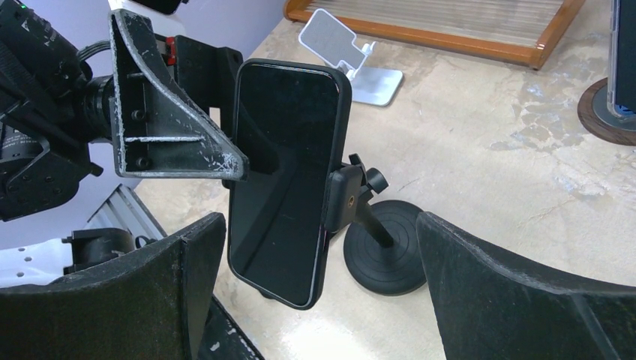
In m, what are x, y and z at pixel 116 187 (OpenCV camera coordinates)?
(-0.426, 0.005, 0.664)

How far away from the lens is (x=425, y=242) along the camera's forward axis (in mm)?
140

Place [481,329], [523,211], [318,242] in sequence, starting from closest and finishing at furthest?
[481,329]
[318,242]
[523,211]

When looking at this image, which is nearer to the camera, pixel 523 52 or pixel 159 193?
pixel 523 52

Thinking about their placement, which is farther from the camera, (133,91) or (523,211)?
(523,211)

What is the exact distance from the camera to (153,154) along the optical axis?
207 mm

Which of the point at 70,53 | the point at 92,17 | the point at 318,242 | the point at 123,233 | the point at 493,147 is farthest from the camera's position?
the point at 92,17

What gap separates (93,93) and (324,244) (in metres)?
0.19

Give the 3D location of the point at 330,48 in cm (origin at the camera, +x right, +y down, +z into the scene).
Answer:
(0.9, -19.2, 45.4)

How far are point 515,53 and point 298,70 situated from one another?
1.183ft

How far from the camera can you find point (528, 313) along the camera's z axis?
6.9 centimetres

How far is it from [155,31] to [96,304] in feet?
0.72

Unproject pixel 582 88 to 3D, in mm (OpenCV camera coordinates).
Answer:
(304, -114, 378)

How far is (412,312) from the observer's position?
1.135ft

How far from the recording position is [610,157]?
1.096 feet

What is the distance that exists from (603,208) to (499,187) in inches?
3.70

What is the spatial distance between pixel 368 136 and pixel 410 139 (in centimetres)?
6.2

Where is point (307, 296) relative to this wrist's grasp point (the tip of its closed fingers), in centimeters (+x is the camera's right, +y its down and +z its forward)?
(-0.9, 5.5, 5.4)

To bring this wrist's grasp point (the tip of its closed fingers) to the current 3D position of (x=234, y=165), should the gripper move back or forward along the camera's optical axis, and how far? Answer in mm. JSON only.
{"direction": "forward", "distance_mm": 37}

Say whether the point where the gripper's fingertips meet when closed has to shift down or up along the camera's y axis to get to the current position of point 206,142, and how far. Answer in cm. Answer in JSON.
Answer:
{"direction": "up", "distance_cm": 4.0}

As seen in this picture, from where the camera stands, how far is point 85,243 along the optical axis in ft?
1.24

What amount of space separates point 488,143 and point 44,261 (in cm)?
52.2

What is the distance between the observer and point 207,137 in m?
0.19

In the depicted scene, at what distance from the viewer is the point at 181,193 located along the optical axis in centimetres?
58.4

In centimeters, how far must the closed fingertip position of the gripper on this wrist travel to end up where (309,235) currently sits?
4.6

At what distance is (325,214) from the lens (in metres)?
0.18

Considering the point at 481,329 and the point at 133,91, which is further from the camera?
the point at 133,91
